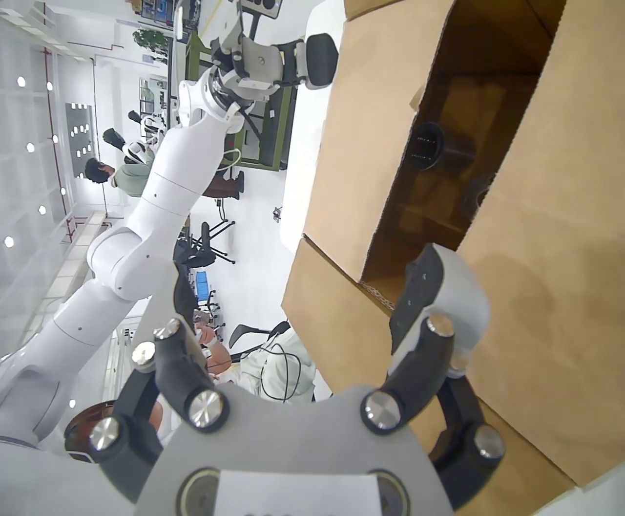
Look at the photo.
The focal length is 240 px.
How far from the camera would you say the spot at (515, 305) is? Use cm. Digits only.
11.8
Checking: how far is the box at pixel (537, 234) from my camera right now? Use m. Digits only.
0.107
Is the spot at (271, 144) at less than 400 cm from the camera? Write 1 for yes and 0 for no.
1
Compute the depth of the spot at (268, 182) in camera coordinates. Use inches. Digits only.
88.2
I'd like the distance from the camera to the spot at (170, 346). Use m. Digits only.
0.074
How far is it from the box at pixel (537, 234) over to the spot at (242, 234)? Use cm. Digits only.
298.3
